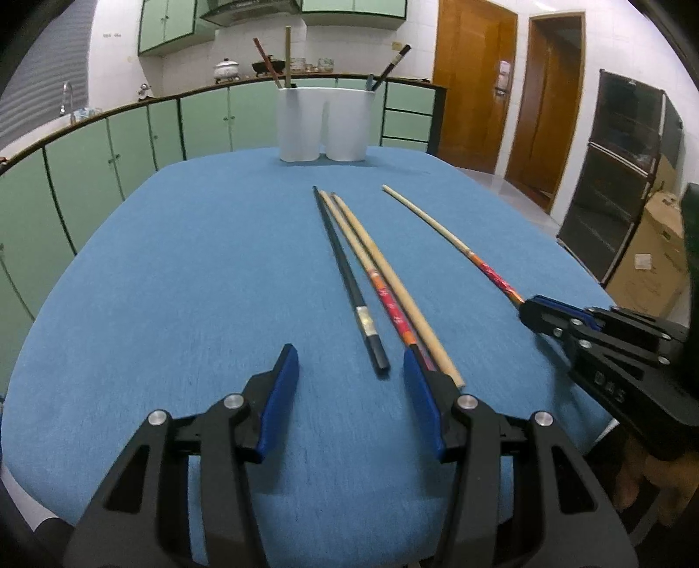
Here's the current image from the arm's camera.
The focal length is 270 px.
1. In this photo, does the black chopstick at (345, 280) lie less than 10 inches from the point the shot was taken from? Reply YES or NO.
YES
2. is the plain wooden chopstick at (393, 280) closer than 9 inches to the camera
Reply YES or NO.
YES
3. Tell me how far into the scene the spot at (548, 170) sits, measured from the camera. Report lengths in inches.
90.2 inches
